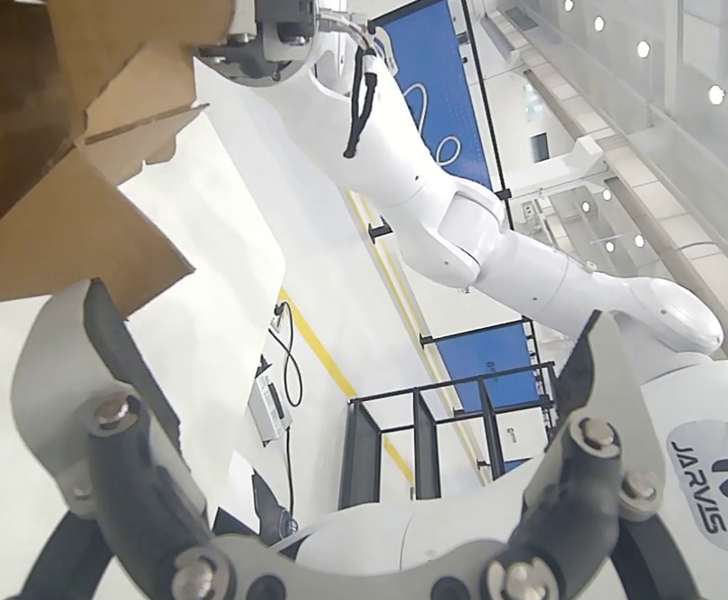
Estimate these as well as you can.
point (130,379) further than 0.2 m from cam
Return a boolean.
False

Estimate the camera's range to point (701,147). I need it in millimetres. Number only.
4377

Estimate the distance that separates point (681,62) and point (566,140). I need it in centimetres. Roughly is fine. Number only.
167

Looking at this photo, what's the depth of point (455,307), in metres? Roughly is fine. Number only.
3.94

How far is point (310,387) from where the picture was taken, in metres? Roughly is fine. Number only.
2.04

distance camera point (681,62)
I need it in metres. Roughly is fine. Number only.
4.32

